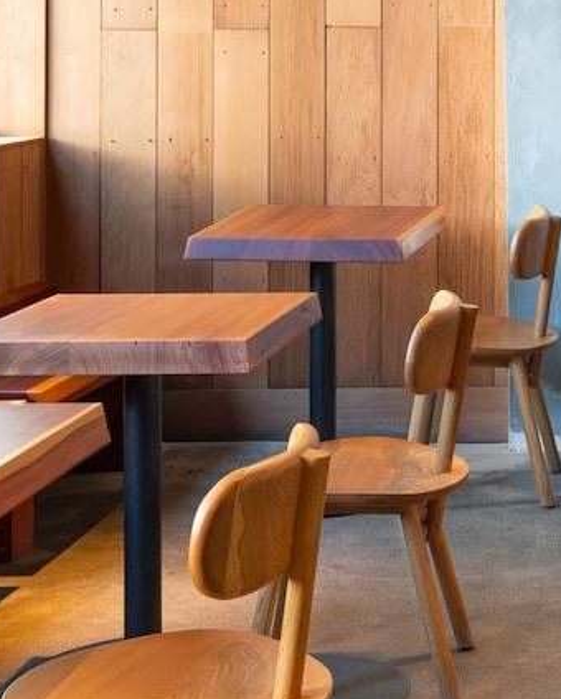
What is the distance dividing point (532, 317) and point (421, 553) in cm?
236

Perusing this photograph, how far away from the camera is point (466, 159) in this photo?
5.58 m

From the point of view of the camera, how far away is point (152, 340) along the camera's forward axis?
9.54ft

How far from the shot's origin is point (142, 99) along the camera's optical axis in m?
5.63

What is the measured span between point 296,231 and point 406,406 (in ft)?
4.49

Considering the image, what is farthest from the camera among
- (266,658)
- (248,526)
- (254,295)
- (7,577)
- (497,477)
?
(497,477)

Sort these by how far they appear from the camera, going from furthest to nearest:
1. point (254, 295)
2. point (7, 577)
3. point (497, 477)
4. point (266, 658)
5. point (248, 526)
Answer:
point (497, 477), point (7, 577), point (254, 295), point (266, 658), point (248, 526)

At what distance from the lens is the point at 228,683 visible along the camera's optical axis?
2164mm

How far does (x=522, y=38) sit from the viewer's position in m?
5.35

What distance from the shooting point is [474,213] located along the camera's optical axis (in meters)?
5.61

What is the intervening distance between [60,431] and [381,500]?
110 cm

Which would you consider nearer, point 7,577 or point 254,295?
point 254,295

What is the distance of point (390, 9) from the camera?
5518mm

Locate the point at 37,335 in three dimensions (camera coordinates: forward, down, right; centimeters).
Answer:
(298, -2, -41)

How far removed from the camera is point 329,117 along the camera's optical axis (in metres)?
5.57

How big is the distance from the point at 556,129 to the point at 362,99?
0.63 m

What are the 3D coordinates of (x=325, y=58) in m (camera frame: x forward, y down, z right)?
(5.54, -0.92, 0.14)

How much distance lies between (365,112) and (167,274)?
829 mm

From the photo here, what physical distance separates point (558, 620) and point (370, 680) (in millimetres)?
547

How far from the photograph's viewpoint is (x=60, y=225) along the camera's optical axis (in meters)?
5.73

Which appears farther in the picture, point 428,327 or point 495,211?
point 495,211

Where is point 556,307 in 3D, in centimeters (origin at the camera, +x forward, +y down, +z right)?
(549, -13, 86)

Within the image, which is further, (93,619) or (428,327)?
(93,619)
